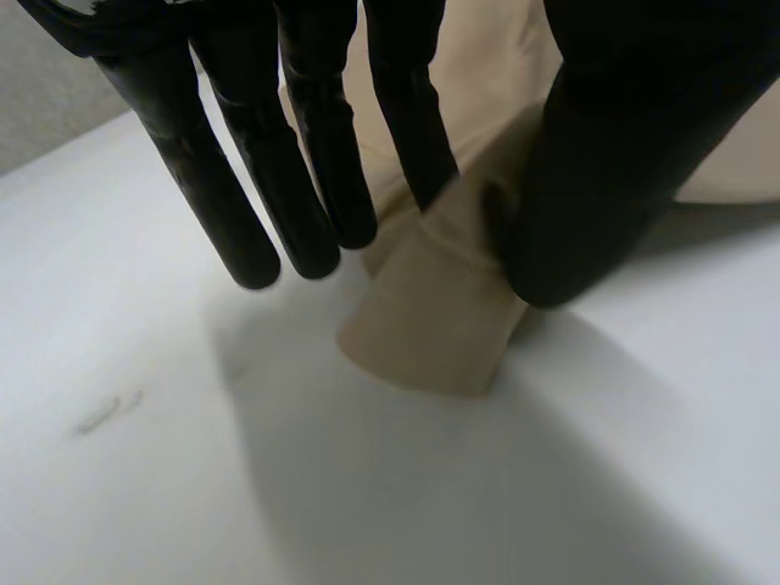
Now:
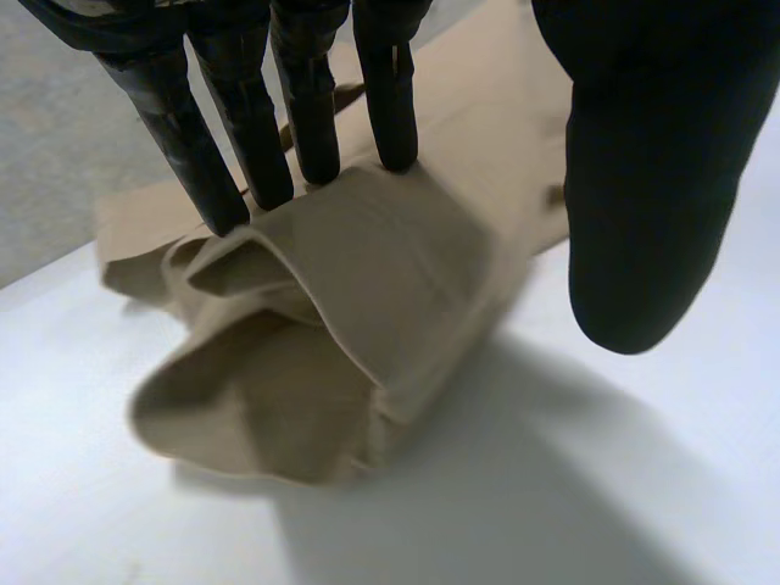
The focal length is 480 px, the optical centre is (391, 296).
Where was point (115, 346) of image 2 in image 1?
[141, 209]
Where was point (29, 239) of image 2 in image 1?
[10, 133]
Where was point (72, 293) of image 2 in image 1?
[74, 178]
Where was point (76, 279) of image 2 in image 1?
[73, 168]
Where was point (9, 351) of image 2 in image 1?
[24, 227]
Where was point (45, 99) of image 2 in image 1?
out of view
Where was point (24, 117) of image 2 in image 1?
out of view
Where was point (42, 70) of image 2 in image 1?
out of view
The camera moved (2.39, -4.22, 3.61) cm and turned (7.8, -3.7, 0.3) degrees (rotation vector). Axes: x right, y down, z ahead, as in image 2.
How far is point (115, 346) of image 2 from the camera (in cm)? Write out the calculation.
Match in image 1: (141, 209)
Lens distortion: small
Without the rotation = (141, 209) rotated by (-7.8, 3.7, -0.3) degrees = (182, 278)
Shift in y = 278 − 346 = -68 px
Pixels from centre = 278 − 296 = -18 px
Depth = (focal length × move down − pixels from centre × move ahead) ÷ shift = (480 × (-4.22) − (-18) × 3.61) ÷ (-68) = (-2025.6 − (-64.98)) ÷ (-68) = -1960.62 ÷ (-68) = 28.8 cm
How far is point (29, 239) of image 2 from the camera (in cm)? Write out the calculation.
Match in image 1: (10, 133)
Lens distortion: small
Without the rotation = (10, 133) rotated by (-7.8, 3.7, -0.3) degrees = (69, 211)
Shift in x = 69 − 29 = 40 px
Pixels from centre = 69 − 391 = -322 px
Depth = (focal length × move right − pixels from centre × move ahead) ÷ shift = (480 × 2.39 − (-322) × 3.61) ÷ 40 = (1147.2 − (-1162.42)) ÷ 40 = 2309.62 ÷ 40 = 57.7 cm
